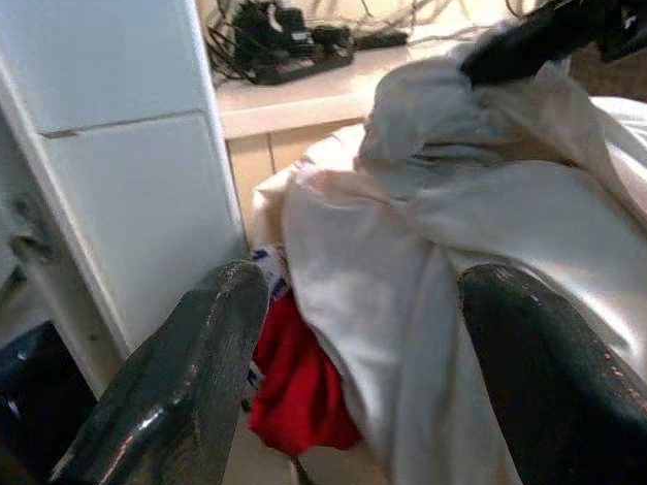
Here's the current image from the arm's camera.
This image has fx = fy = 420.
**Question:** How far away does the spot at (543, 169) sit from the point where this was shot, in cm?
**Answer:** about 24.4 centimeters

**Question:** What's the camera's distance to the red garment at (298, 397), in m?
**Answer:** about 0.263 meters

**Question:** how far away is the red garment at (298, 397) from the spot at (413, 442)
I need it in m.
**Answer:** about 0.073 meters

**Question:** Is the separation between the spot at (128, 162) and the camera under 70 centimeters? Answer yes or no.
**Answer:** yes

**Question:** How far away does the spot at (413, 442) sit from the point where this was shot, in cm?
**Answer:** about 24.5 centimeters

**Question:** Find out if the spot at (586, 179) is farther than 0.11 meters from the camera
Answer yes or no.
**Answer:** yes

